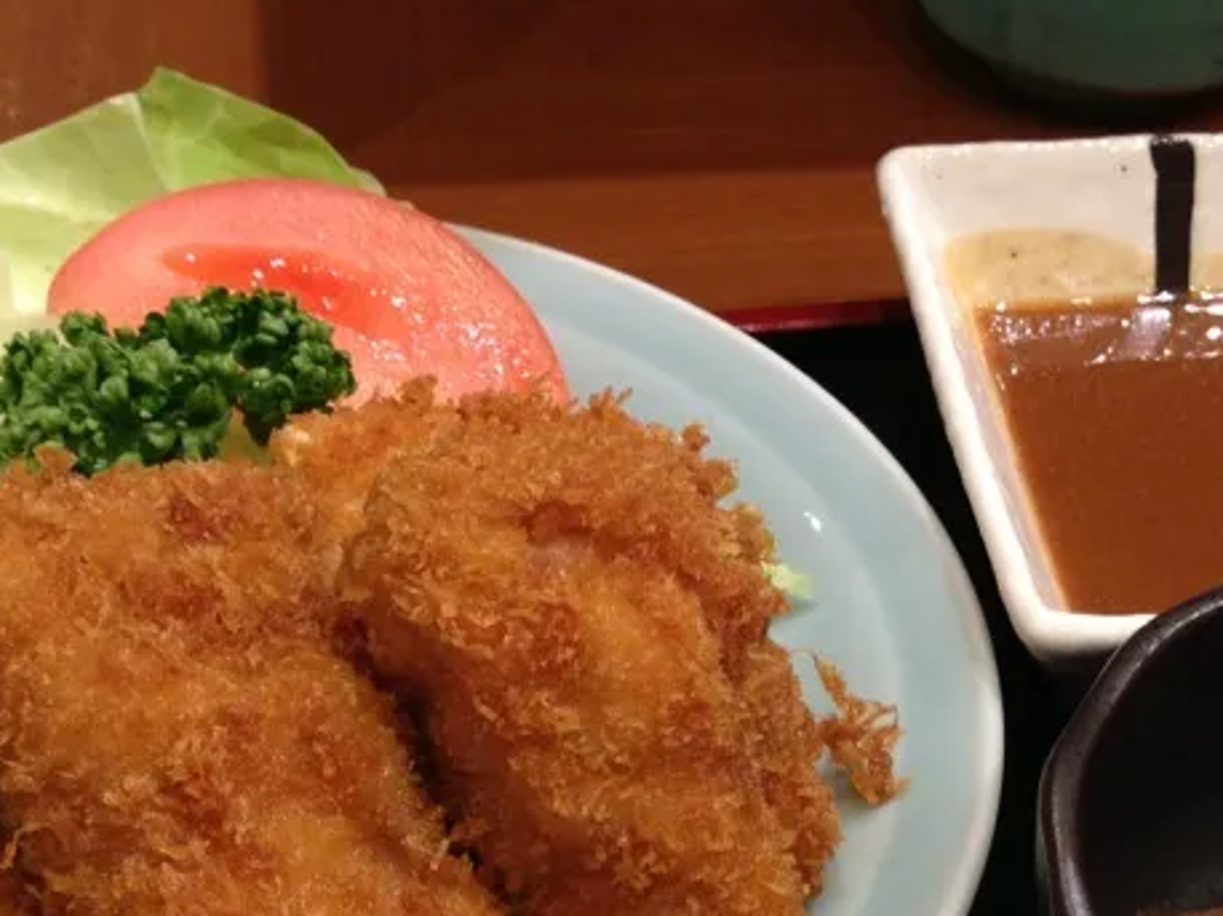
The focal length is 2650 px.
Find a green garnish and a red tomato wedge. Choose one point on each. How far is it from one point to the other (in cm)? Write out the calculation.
Green garnish: pixel (164, 380), depth ≈ 33.9 cm
Red tomato wedge: pixel (332, 276), depth ≈ 37.4 cm
Difference in the image plane ≈ 2.8 cm
Depth difference = 37.4 − 33.9 = 3.5 cm
Straight-line distance = √(difference in the image plane² + depth difference²) = √(2.8² + 3.5²) = 4.5 cm
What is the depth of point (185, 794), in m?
0.284
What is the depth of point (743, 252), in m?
0.431
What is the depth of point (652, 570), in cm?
29.9
